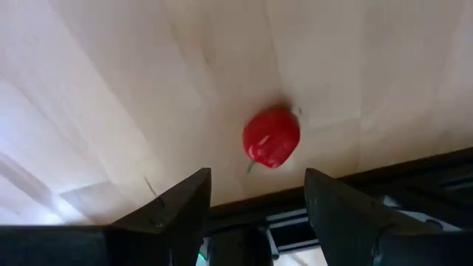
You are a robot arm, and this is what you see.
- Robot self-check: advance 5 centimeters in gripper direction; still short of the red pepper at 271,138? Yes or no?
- No.
